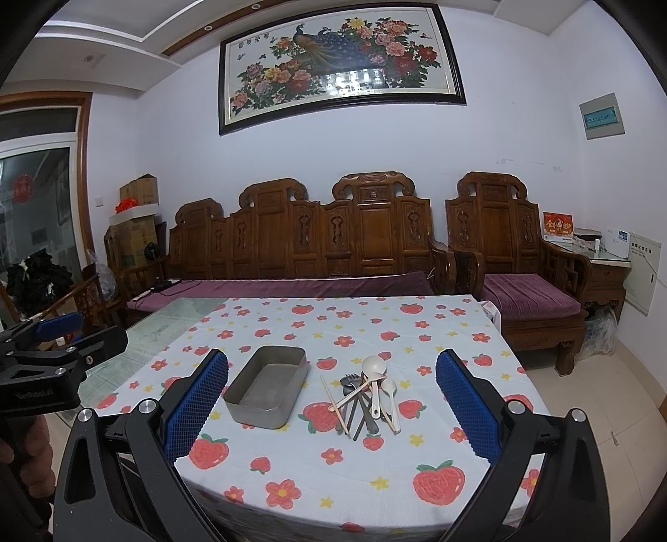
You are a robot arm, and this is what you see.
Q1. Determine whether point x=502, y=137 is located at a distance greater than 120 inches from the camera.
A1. No.

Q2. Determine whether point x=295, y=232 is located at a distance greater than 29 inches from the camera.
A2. Yes.

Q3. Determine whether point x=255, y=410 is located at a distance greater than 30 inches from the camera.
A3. No.

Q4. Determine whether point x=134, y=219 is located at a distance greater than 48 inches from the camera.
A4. Yes.

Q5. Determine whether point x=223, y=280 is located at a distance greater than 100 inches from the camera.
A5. No.

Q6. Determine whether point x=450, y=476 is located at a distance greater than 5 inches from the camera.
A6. Yes.

